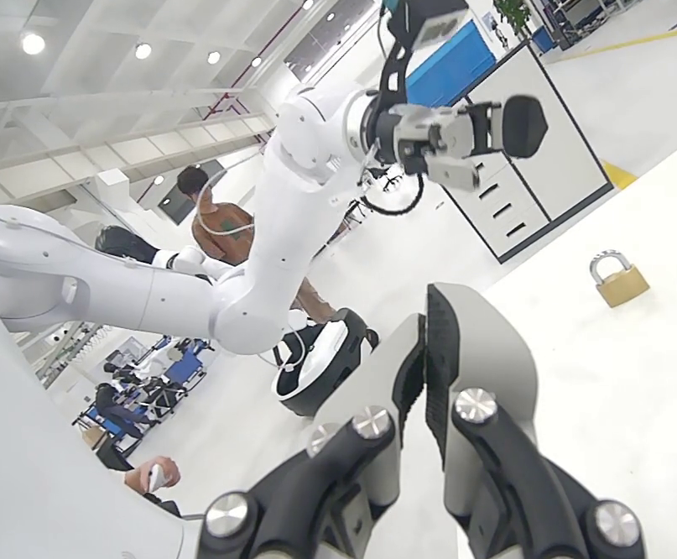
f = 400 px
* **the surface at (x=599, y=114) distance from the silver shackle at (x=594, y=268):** 3.36m
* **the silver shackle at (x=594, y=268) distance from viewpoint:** 0.37m
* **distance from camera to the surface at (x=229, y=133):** 6.56m
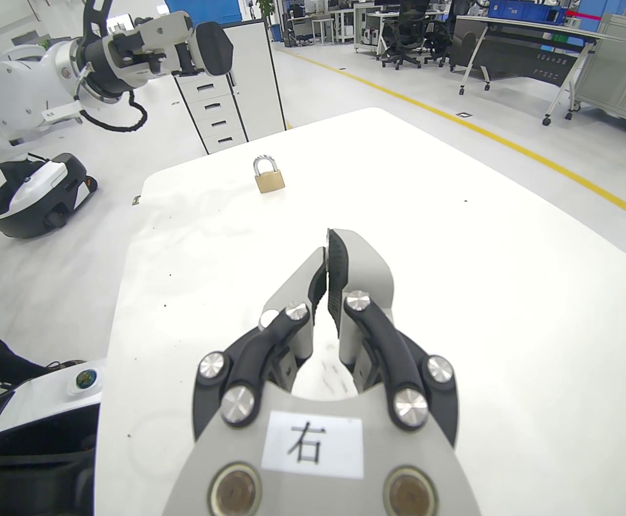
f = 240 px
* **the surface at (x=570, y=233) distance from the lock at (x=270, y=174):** 0.42m
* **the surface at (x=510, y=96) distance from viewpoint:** 2.47m
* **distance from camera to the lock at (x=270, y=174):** 0.39m
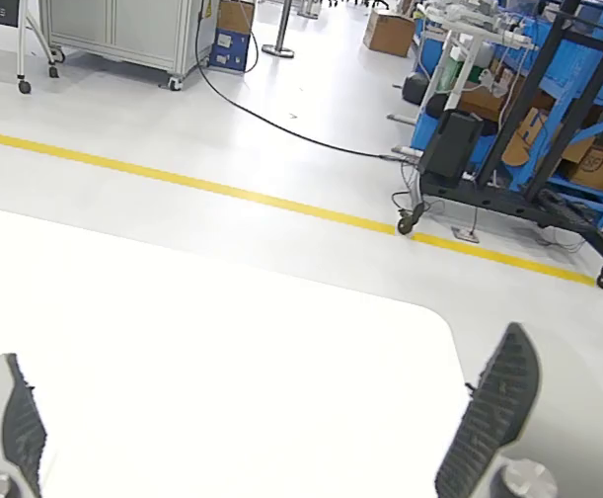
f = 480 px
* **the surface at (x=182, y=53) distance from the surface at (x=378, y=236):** 1.97m
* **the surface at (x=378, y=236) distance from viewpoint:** 2.15m
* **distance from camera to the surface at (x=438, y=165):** 2.37m
